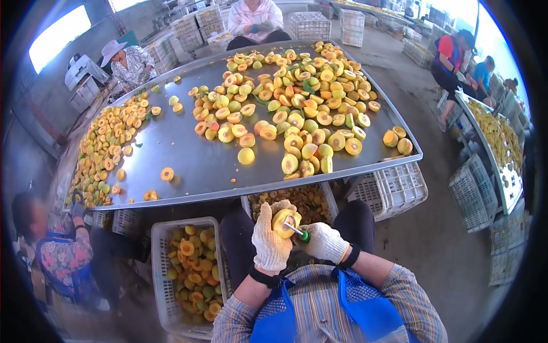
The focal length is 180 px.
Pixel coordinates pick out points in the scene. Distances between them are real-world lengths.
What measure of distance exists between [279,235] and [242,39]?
5.235 feet

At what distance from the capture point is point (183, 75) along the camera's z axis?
106.9 centimetres

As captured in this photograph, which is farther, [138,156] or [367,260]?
[138,156]

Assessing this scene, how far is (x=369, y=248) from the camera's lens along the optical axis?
45.9 cm

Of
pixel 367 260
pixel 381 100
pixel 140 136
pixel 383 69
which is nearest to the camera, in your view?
pixel 367 260

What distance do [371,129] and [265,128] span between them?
17.95 inches

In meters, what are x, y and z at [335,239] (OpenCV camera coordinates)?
(0.151, 0.156, 0.353)

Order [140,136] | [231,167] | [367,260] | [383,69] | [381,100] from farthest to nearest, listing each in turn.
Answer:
1. [383,69]
2. [140,136]
3. [381,100]
4. [231,167]
5. [367,260]

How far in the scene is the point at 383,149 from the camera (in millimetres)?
600

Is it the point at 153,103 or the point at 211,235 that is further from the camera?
the point at 153,103

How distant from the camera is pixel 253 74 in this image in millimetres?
915

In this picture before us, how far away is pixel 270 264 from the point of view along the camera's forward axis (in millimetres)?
302

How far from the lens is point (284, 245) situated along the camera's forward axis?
328mm

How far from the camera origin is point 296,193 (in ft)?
2.43

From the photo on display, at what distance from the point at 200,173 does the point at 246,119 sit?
11.73 inches

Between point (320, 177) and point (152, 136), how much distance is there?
33.43 inches

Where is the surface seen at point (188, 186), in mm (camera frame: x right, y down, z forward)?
(-305, 62, 617)

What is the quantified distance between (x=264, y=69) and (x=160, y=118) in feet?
2.23

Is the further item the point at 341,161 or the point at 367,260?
the point at 341,161

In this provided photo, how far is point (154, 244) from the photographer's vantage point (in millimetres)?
630

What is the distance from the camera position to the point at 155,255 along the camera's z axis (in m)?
0.61

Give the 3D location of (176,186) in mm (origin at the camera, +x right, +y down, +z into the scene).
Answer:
(-369, 65, 631)

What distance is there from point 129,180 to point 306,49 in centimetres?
139.9
